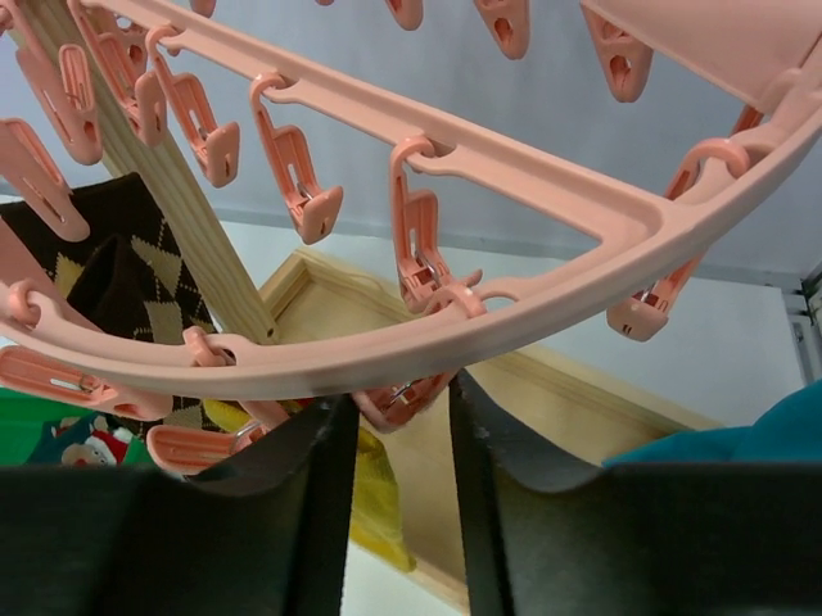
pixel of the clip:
column 400, row 399
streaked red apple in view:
no
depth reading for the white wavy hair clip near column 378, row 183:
white wavy hair clip not visible
